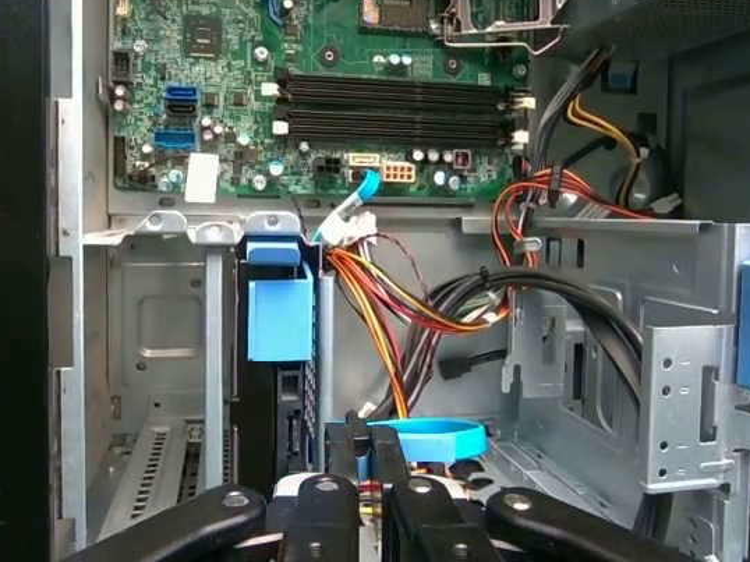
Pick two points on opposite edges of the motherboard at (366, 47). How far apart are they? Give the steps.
Actual size ≈ 23.7 cm
Edge pixels: (113, 47), (522, 47)
Size in the image = 522 - 113 = 409 px
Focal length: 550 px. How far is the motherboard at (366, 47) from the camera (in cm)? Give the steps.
Distance = focal length × actual size / size in the image = 550 × 23.7 / 409 = 31.9 cm
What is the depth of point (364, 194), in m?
0.271
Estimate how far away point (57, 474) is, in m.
0.157
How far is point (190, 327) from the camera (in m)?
0.325
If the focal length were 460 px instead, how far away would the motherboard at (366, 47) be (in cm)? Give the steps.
Distance = focal length × actual size / size in the image = 460 × 23.7 / 409 = 26.7 cm
